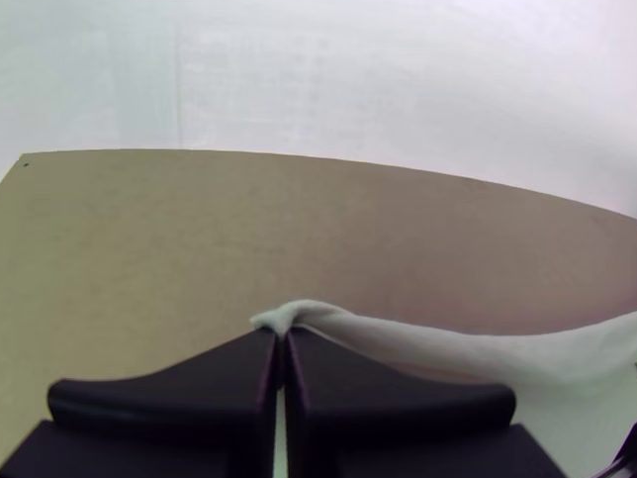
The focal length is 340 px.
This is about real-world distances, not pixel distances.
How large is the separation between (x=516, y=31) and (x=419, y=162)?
0.23 meters

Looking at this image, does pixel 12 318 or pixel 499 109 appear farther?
pixel 499 109

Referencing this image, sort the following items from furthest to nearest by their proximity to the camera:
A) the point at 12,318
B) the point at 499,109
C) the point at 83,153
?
the point at 499,109 > the point at 83,153 > the point at 12,318

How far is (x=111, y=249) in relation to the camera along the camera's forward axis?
24.4 cm

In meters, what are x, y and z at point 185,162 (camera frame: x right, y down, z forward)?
(-0.139, -0.081, 0.335)

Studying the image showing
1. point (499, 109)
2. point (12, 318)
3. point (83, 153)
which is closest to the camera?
point (12, 318)

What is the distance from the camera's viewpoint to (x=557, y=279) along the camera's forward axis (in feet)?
1.09

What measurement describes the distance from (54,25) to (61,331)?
0.31m

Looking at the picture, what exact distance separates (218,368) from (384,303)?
218 millimetres

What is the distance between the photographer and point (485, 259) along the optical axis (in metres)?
0.33

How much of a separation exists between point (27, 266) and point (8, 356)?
8.5 cm

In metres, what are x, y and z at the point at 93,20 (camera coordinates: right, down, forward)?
(-0.217, -0.224, 0.234)

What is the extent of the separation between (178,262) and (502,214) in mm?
378

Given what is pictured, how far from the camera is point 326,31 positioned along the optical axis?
30.1 centimetres

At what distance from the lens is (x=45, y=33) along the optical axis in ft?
0.73

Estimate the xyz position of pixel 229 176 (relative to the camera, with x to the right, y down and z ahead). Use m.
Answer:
(-0.088, -0.063, 0.333)

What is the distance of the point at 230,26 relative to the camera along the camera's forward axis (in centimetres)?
28.0

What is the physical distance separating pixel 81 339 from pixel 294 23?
13.14 inches

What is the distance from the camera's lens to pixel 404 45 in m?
0.32

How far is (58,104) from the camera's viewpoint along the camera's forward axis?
285mm

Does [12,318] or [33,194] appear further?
[33,194]

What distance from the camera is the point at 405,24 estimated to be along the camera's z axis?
0.994ft

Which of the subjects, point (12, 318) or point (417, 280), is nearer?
point (12, 318)
